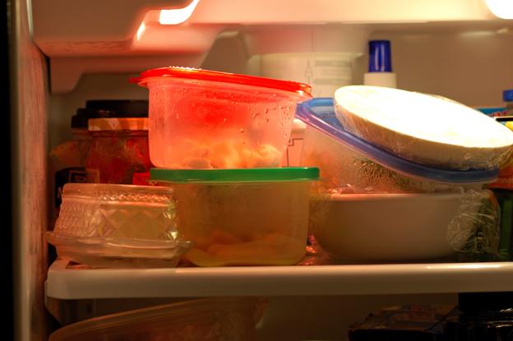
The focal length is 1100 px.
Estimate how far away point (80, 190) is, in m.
0.919
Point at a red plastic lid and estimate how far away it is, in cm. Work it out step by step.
Pixel: (224, 78)
Endpoints: (131, 78), (311, 86)
Size in pixels = √((311 − 131)² + (86 − 78)²) = 180 px
True size ≈ 15.1 cm
Depth = focal length × true size / size in pixels = 1100 × 15.1 / 180 = 92.3 cm
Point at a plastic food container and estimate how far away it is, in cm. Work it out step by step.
Pixel: (372, 161)
Endpoints: (304, 138), (493, 181)
Size in pixels = √((493 − 304)² + (181 − 138)²) = 194 px
True size ≈ 16.8 cm
Depth = focal length × true size / size in pixels = 1100 × 16.8 / 194 = 95.3 cm
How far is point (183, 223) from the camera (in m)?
0.930
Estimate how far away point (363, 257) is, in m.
0.957
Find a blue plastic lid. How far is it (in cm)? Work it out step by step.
Pixel: (378, 155)
Endpoints: (296, 111), (492, 182)
Size in pixels = √((492 − 296)² + (182 − 111)²) = 208 px
True size ≈ 17.7 cm
Depth = focal length × true size / size in pixels = 1100 × 17.7 / 208 = 93.6 cm
